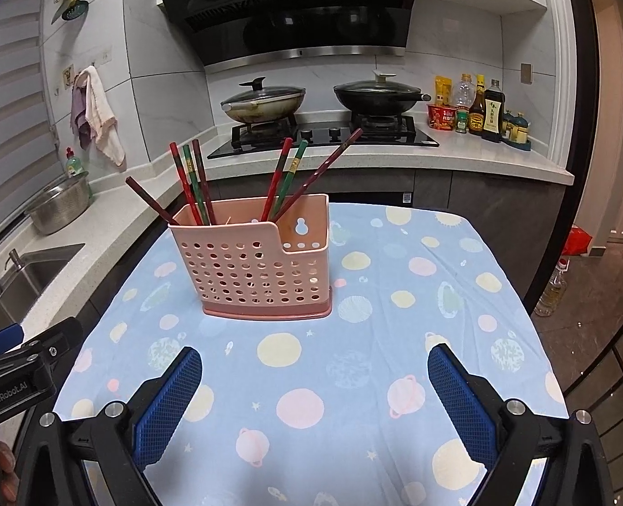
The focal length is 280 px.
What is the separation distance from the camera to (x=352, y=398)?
26.3 cm

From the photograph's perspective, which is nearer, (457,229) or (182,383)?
(182,383)

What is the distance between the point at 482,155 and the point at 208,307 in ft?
2.856

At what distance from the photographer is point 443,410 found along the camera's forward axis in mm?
235

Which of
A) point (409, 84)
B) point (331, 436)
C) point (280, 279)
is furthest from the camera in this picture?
point (409, 84)

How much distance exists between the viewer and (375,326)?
33.8cm

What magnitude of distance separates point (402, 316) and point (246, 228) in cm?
22.3

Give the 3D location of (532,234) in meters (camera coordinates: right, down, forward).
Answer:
(0.833, -0.086, 0.818)

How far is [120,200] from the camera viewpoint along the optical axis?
2.252 feet

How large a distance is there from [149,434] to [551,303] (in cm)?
167.3

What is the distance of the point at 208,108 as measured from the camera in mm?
1160

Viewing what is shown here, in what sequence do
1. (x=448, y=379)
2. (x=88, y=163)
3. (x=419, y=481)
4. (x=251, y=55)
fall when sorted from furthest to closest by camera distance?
(x=251, y=55) → (x=88, y=163) → (x=419, y=481) → (x=448, y=379)

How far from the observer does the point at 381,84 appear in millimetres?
839

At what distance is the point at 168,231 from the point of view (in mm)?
597

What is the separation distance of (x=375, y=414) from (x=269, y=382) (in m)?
0.121

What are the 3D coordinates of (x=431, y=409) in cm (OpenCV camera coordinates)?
(12.5, 16.0, 23.8)

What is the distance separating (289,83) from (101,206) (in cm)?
94.2

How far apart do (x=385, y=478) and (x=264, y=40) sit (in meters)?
1.346

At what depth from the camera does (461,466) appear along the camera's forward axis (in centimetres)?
18.0

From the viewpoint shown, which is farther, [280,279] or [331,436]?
[280,279]

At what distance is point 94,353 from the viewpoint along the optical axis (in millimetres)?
310

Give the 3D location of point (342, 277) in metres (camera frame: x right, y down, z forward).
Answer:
(0.047, 0.036, 0.421)

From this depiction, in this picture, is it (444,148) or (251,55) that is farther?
(251,55)
